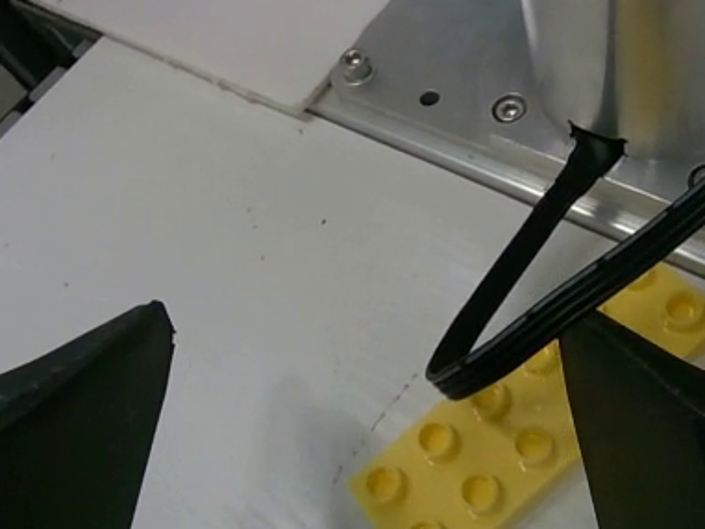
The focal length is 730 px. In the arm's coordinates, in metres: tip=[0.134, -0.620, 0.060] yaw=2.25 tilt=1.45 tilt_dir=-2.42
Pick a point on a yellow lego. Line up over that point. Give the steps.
Yellow lego: pixel (445, 491)
Spot straight below the gripper: (432, 404)
Error right in the picture ≈ 0.005 m
Error up in the picture ≈ -0.024 m
Picture right, in the arm's axes = (cos(yaw), sin(yaw)) = (cos(2.25), sin(2.25)) = (-0.628, 0.778)
Picture up, in the arm's axes = (-sin(yaw), cos(yaw)) = (-0.778, -0.628)
Move = error right · picture right + error up · picture up = 0.005 · (-0.628, 0.778) + (-0.024) · (-0.778, -0.628) = (0.016, 0.019) m
New position = tip + move = (0.134, -0.620) + (0.016, 0.019) = (0.150, -0.601) m
Length of the move = √(0.016² + 0.019²) = 0.025 m
Already lined up (within 0.02 m)? 0.025 ≥ 0.02, so no
